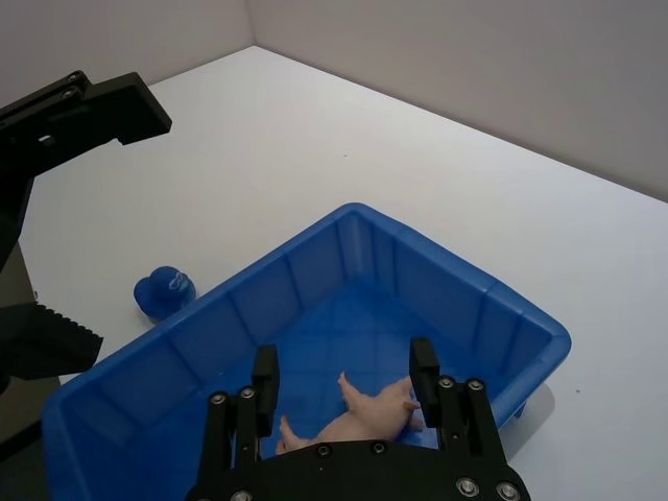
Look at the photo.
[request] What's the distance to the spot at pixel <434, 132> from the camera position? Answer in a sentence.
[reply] The spot at pixel <434, 132> lies at roughly 0.496 metres from the camera.
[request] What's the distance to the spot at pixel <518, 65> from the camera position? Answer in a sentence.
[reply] The spot at pixel <518, 65> lies at roughly 0.420 metres from the camera.
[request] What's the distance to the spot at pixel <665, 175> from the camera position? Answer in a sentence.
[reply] The spot at pixel <665, 175> lies at roughly 0.367 metres from the camera.
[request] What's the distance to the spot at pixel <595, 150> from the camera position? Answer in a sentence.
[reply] The spot at pixel <595, 150> lies at roughly 0.405 metres from the camera.
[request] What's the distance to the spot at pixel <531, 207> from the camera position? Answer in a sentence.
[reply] The spot at pixel <531, 207> lies at roughly 0.387 metres from the camera.
